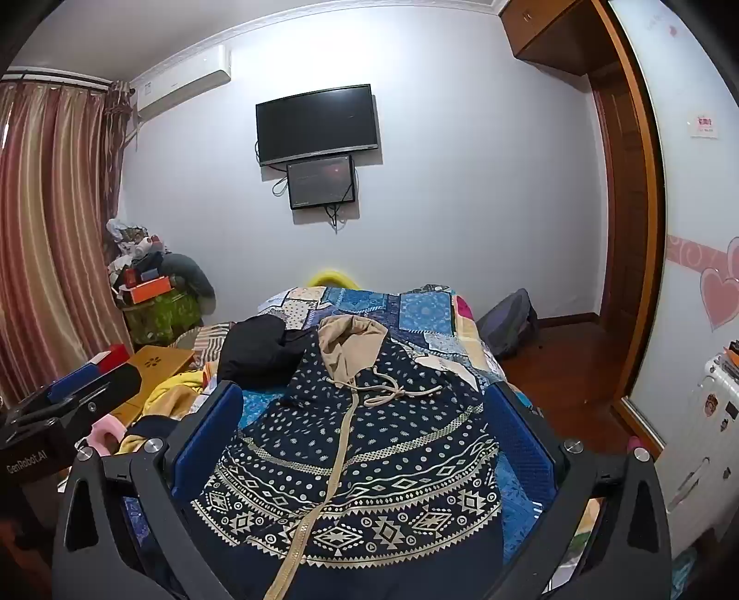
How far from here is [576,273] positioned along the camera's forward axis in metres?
1.73

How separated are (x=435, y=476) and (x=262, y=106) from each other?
192.5 centimetres

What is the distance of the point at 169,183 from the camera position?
1582mm

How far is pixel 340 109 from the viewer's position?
137.1cm

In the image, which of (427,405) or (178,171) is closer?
(427,405)

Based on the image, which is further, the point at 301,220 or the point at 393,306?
the point at 301,220

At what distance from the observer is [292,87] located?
1.36 m

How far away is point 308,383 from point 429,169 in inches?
58.18

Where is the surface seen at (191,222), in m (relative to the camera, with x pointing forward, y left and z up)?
(1.680, 1.194, 0.599)

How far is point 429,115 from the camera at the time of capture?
1411 millimetres

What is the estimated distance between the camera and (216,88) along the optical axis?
1340mm

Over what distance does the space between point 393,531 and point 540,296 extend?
2.06 metres

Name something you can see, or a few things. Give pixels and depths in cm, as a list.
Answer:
- cream zipper [339,460]: 34.3 cm

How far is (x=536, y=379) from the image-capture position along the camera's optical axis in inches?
52.23

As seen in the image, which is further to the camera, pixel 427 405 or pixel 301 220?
pixel 301 220

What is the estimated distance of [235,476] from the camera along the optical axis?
33.4cm

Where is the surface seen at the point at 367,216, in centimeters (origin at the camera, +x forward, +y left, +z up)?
(166.1, -3.8, 55.2)

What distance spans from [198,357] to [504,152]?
207.8cm
